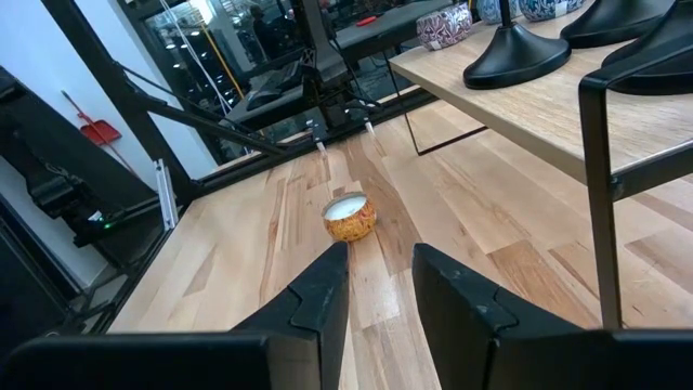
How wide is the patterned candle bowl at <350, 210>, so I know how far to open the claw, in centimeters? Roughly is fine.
6
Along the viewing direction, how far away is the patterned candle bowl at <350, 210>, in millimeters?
398
